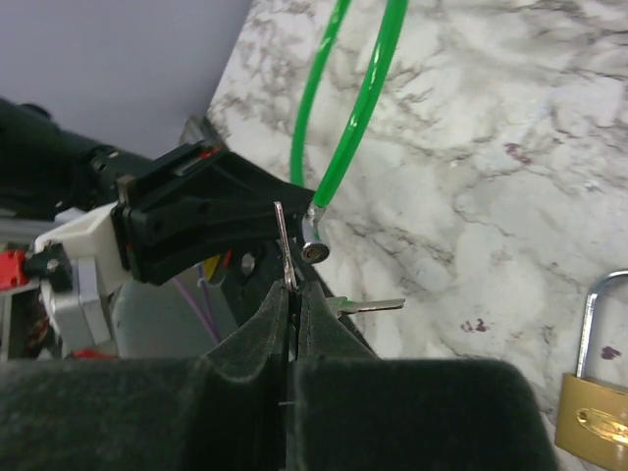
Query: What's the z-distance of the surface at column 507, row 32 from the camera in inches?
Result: It's about 11.7 inches away.
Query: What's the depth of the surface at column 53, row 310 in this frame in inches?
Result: 7.5 inches, roughly.
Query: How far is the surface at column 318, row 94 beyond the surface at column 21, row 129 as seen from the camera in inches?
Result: by 9.4 inches
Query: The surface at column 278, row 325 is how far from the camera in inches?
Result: It's about 3.8 inches away.
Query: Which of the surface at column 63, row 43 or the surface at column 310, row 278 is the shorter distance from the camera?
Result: The surface at column 310, row 278 sits closer.
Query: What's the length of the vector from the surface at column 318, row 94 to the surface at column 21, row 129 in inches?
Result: Looks like 12.4 inches.
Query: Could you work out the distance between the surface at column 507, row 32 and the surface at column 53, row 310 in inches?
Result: It comes to 14.2 inches.
